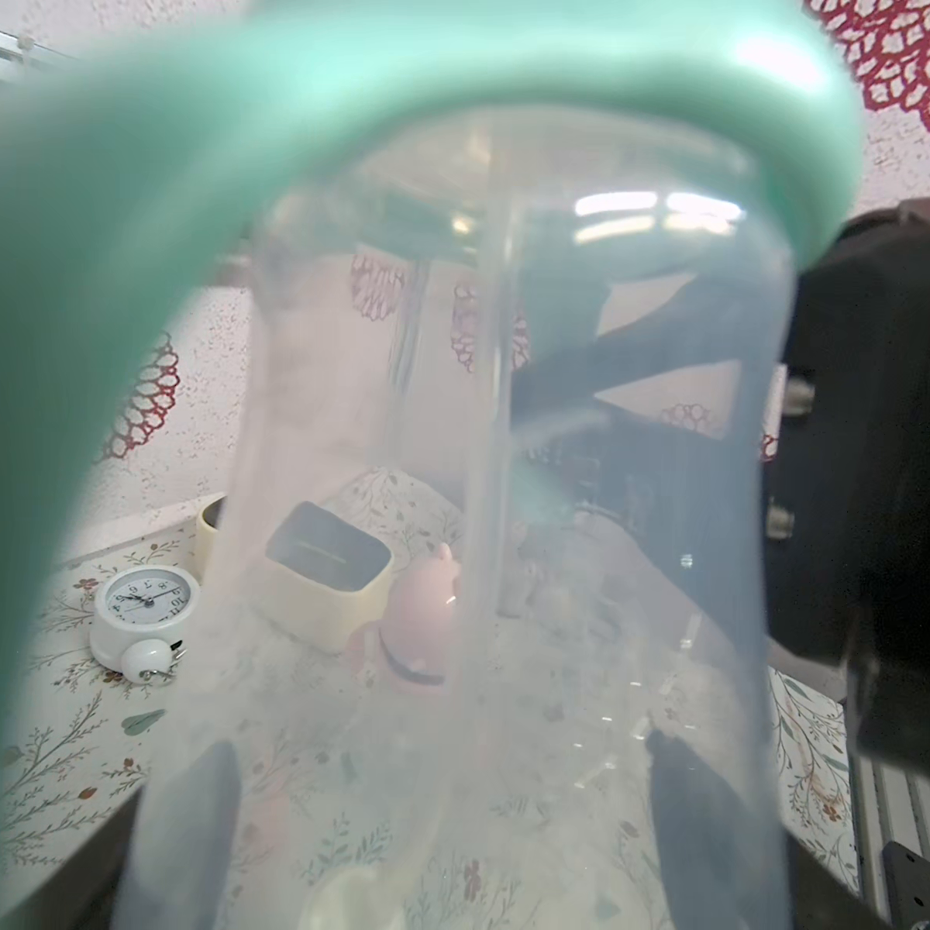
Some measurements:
In this image, is the alarm clock at <143, 598> narrower than 6 cm? -> nope
the depth at the alarm clock at <143, 598>? -> 45.2 cm
